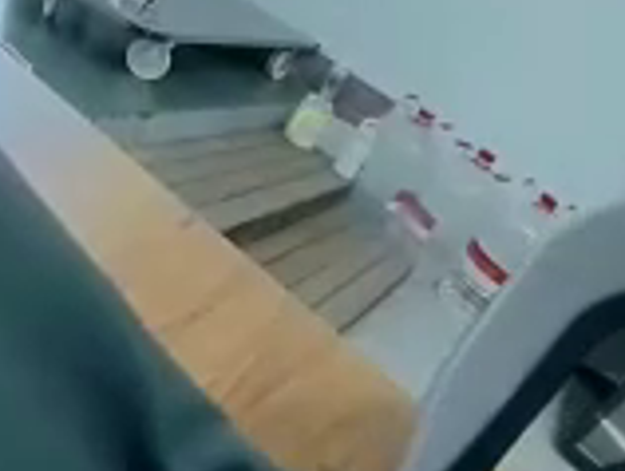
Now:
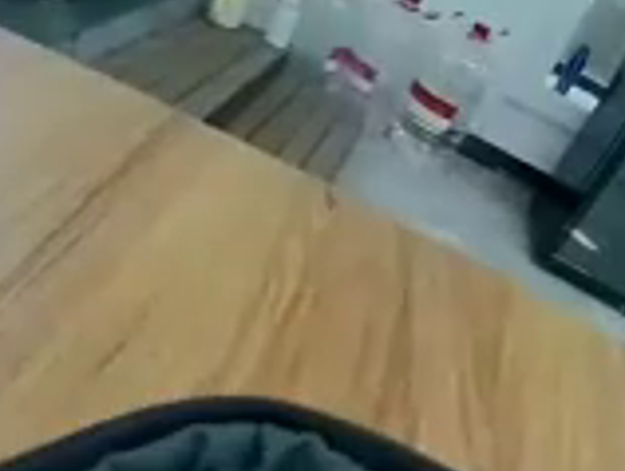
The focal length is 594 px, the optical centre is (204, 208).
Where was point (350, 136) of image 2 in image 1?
[391, 280]
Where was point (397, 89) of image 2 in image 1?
[453, 243]
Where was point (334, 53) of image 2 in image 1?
[398, 195]
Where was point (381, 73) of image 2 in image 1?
[440, 224]
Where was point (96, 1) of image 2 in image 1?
[179, 92]
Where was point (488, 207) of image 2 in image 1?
hidden
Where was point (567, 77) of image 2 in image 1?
out of view
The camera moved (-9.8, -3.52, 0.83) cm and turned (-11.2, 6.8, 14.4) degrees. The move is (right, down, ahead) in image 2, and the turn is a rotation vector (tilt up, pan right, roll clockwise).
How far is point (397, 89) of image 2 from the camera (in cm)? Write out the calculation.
Same point in image 1: (453, 243)
Lens distortion: too large to triangulate
Depth: about 201.3 cm
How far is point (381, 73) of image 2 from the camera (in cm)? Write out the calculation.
Same point in image 1: (440, 224)
Lens distortion: too large to triangulate
Depth: about 201.8 cm
